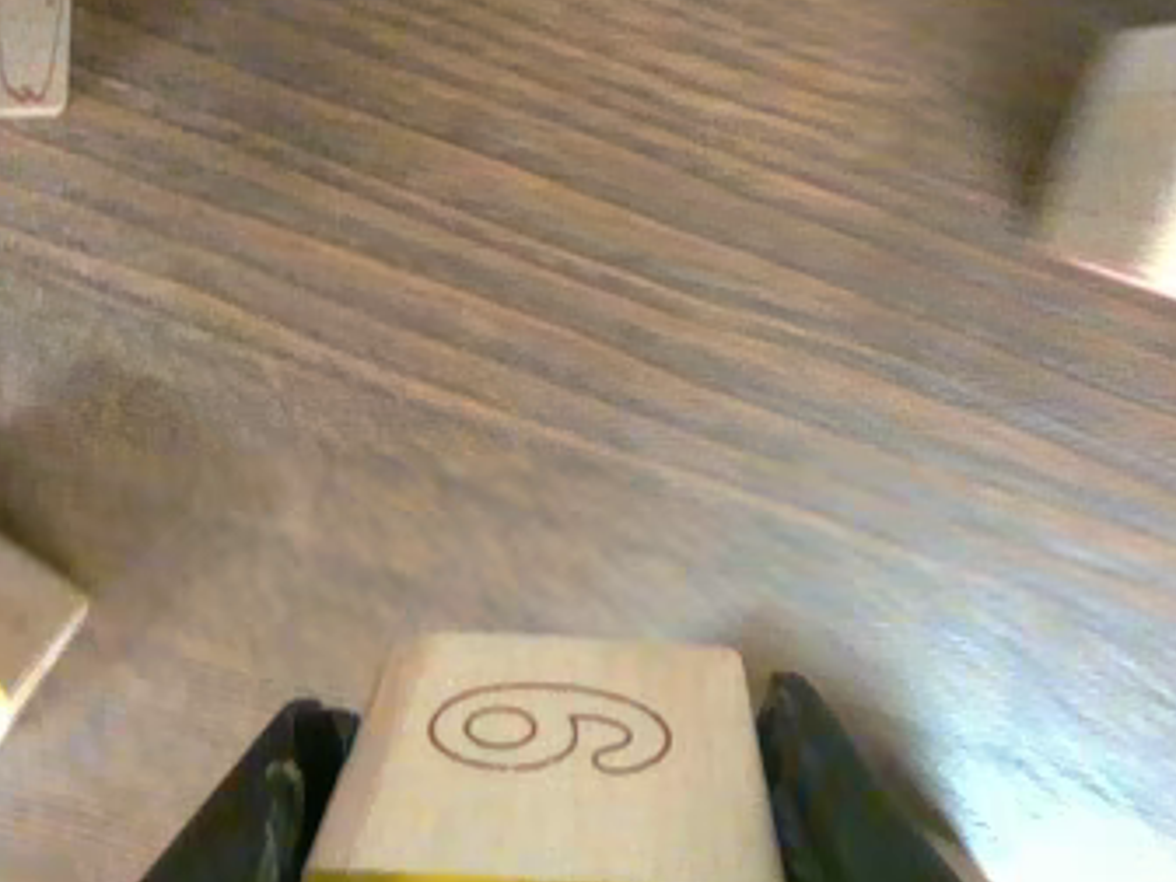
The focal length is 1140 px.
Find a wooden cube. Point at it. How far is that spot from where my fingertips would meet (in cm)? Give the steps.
Where the fingertips would meet: pixel (511, 761), depth ≈ 9.5 cm
Wooden cube: pixel (544, 841), depth ≈ 7.4 cm
Ahead = object depth − fingertip depth = 7.4 − 9.5 = -2.1 cm
Right of the fingertips ≈ 0.2 cm
Down from the fingertips ≈ -0.2 cm
Total distance = √(ahead² + right² + down²) = √((-2.1)² + 0.2² + (-0.2)²) = 2.1 cm
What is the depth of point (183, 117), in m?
0.145
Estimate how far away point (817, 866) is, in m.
0.068
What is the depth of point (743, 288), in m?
0.151
